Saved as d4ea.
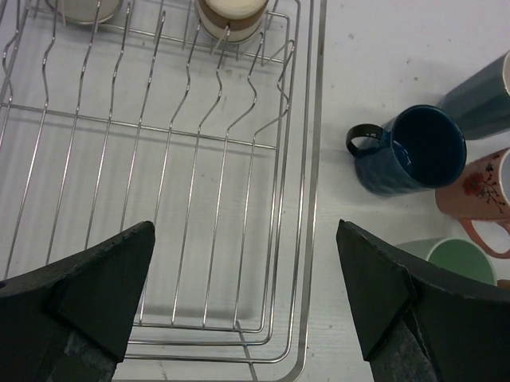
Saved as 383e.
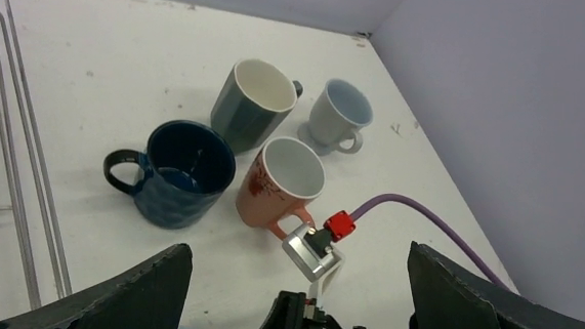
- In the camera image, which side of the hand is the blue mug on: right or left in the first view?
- Right.
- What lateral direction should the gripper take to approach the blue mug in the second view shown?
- Left.
